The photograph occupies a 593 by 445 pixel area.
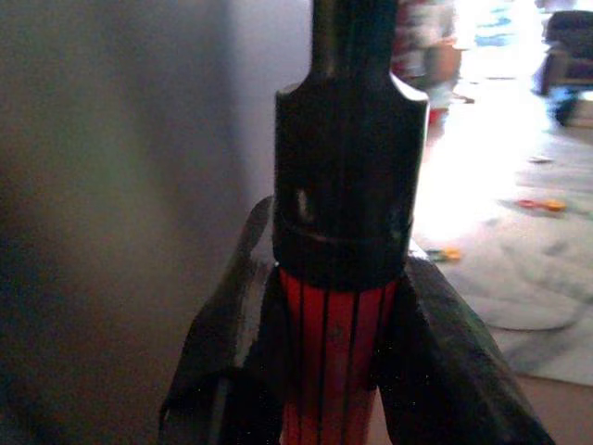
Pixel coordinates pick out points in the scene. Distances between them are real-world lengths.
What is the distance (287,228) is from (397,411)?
37mm

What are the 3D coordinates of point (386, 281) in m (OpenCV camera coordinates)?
(0.015, 0.010, 0.063)

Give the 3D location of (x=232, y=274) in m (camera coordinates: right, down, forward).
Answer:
(-0.011, 0.010, 0.065)

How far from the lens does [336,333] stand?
65 millimetres

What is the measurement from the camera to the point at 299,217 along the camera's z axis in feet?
0.197

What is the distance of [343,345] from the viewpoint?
0.218 feet

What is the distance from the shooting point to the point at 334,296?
62 mm

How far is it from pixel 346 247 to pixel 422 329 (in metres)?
0.018

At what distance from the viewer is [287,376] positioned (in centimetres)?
6.7

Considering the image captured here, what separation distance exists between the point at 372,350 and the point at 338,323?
0.011 metres

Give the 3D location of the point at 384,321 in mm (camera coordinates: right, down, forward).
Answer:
(15, 18, 67)

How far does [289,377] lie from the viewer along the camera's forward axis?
0.237 feet

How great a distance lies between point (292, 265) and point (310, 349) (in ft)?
0.055

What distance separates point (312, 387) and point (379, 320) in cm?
2.0

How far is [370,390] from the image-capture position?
0.077m

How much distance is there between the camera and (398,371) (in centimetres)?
6.5

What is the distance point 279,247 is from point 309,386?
0.029 metres

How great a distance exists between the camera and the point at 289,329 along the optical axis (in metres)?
0.069
